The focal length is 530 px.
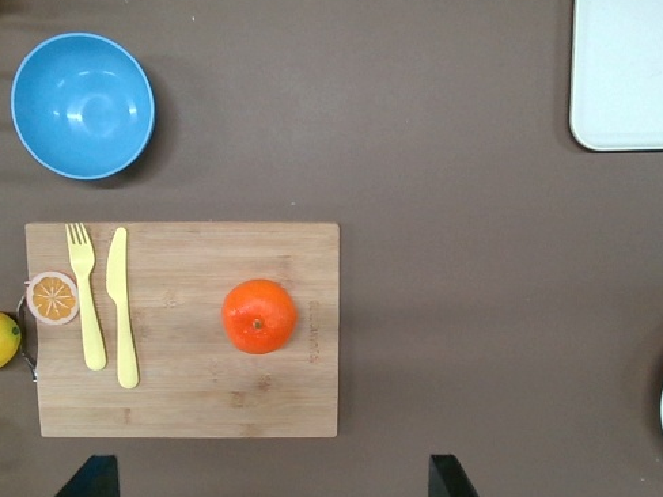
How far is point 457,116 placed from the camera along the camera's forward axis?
56.6cm

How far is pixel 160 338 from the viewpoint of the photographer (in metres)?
0.558

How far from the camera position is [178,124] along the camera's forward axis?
550 millimetres

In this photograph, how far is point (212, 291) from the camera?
557 mm

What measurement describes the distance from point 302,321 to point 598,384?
1.132 feet

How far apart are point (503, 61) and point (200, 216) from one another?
0.358 meters

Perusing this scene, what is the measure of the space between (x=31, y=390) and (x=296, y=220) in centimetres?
35.3

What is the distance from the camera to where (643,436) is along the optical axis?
611 millimetres

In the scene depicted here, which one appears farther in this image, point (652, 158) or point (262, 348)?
point (652, 158)

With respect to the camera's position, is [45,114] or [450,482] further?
[45,114]

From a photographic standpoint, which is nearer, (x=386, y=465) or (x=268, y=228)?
(x=268, y=228)

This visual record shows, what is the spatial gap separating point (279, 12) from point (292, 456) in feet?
1.583

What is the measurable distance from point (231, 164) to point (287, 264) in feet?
0.395

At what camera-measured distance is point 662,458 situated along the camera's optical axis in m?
0.615

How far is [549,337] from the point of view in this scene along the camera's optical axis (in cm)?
59.4

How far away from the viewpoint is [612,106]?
1.870 ft

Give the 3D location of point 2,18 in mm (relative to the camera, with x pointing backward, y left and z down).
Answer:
(-531, 339, -237)

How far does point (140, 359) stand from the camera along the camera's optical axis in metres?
0.559

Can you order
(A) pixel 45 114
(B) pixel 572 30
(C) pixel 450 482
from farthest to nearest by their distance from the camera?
(B) pixel 572 30
(A) pixel 45 114
(C) pixel 450 482

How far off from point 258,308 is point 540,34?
405 mm

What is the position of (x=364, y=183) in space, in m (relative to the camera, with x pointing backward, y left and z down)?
(-0.567, -0.035, -0.068)

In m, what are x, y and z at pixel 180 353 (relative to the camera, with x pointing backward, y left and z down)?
(-0.561, 0.165, 0.115)

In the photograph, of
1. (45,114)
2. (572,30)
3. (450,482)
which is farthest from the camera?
(572,30)
